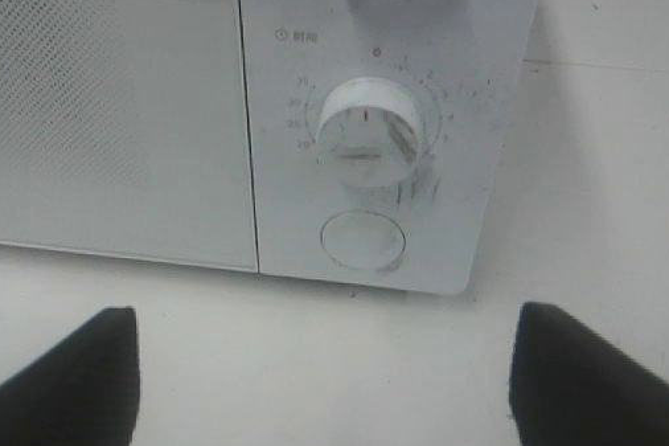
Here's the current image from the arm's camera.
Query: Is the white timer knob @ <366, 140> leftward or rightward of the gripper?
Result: I'm going with right.
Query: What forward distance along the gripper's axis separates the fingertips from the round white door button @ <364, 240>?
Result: The round white door button @ <364, 240>: 14.9 cm.
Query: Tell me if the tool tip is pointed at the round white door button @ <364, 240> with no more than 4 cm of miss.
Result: No
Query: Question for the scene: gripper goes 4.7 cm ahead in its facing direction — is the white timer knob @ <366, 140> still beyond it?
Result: Yes
